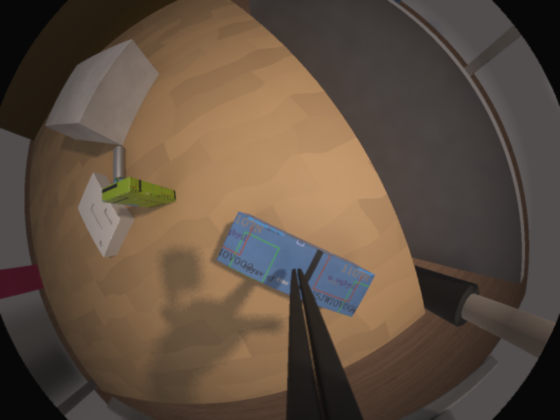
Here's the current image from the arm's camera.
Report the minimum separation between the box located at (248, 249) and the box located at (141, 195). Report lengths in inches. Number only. 4
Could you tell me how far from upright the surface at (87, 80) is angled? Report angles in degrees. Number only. 90
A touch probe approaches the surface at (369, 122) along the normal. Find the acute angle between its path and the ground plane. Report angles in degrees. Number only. 0
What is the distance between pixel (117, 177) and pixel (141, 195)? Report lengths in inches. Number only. 4
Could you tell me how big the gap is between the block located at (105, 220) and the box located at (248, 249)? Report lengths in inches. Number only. 6
